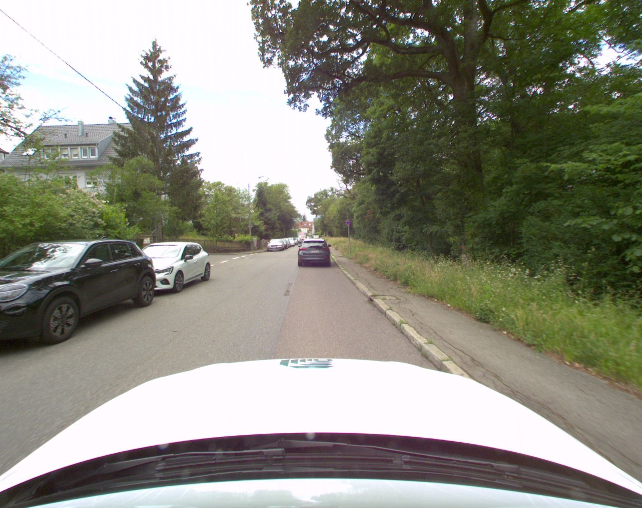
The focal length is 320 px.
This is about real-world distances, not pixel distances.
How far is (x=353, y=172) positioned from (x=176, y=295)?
27046mm

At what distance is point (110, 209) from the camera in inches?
469

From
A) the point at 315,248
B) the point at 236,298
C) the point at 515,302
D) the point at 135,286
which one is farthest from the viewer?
the point at 315,248

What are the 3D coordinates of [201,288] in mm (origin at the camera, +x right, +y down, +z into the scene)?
(-3657, 1035, 9728)

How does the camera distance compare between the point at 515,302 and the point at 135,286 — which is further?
the point at 135,286

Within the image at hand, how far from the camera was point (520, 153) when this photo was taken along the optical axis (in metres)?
13.3

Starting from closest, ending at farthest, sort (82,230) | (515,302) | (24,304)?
1. (24,304)
2. (515,302)
3. (82,230)

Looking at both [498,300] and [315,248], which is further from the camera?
[315,248]

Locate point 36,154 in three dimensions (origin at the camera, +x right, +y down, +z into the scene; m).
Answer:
(-7.98, -2.73, 8.46)

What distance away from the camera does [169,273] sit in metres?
8.75

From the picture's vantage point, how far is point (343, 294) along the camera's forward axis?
8785mm

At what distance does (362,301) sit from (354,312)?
1.12 m

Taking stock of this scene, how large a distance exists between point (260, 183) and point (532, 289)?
61.9 m

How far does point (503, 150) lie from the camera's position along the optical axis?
14594 millimetres

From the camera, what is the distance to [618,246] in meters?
6.94

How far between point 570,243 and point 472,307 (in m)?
3.96

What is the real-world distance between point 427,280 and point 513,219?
4507 mm

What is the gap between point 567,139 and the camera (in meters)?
11.3

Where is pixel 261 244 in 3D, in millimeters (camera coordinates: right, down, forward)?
(-8098, -1274, 42770)

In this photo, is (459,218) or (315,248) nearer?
(459,218)

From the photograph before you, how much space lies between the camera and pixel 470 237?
43.6 feet

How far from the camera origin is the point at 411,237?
914 inches

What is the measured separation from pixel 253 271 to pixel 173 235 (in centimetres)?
1611
